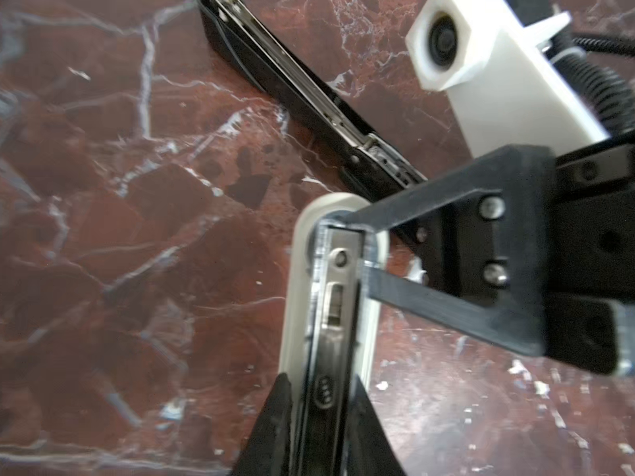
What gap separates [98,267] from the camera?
0.15 metres

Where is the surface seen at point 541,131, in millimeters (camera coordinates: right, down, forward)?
(88, -39, 104)

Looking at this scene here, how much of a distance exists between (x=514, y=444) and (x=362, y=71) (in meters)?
0.28

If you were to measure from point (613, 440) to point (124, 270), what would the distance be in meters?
0.36

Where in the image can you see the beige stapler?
[297, 304]

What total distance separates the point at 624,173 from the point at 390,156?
116mm

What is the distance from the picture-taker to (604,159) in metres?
0.08

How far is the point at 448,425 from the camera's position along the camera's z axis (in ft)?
0.58

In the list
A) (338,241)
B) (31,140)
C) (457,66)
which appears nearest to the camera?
(338,241)

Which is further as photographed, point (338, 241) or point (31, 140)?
point (31, 140)

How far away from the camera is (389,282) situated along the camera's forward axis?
9.2cm

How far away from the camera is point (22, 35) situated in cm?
16.9

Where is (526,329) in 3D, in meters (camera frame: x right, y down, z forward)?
(0.067, 0.027, 0.085)

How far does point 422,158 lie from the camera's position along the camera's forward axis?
8.51 inches

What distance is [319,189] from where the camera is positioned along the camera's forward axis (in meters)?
0.19

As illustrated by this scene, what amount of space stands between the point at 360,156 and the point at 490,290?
111 millimetres

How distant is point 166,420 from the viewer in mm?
146

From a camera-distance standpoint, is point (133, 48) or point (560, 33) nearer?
point (560, 33)
